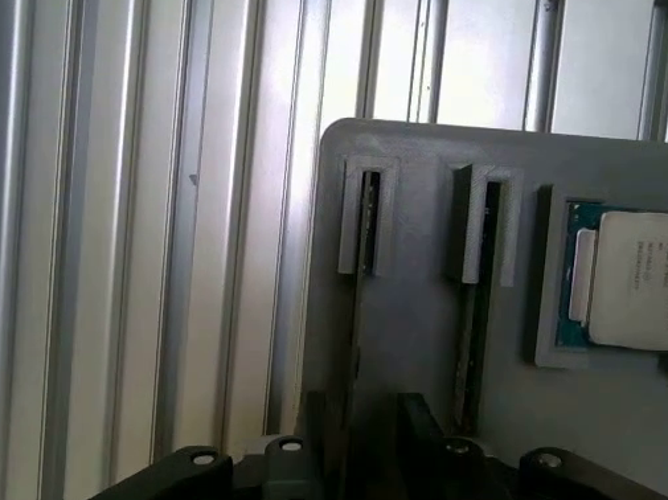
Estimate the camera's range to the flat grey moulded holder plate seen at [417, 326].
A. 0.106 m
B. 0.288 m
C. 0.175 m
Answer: C
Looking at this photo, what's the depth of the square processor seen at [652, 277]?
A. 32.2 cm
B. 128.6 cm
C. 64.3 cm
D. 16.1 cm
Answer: D
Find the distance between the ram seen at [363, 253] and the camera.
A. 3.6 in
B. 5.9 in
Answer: B
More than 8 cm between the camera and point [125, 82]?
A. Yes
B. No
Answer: A
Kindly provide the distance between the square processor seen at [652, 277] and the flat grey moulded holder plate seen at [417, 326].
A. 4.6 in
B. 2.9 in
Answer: B
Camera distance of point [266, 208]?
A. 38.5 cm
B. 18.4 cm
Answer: B
